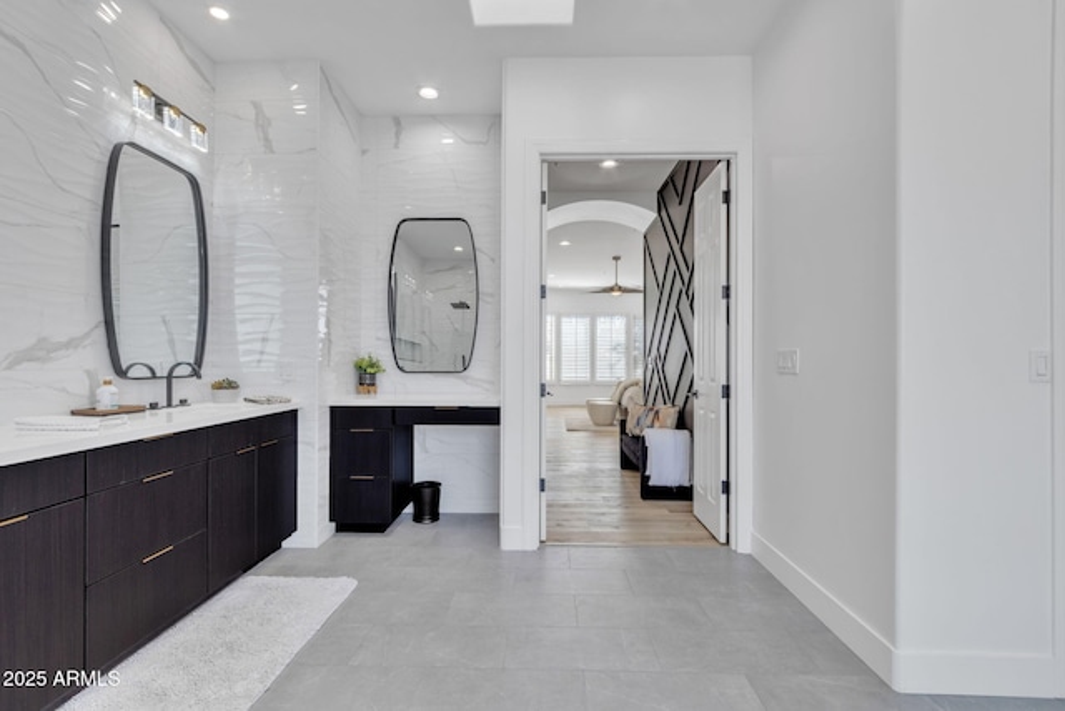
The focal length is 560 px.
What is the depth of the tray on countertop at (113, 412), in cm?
243.8
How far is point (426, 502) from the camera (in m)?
4.06
